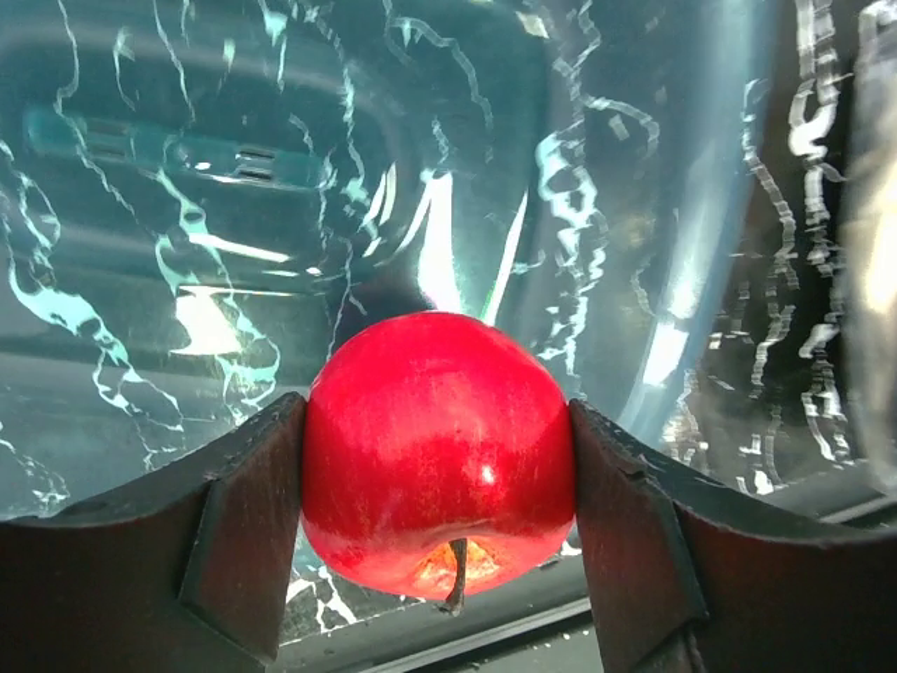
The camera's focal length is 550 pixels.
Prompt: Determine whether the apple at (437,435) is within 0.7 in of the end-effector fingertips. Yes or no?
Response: no

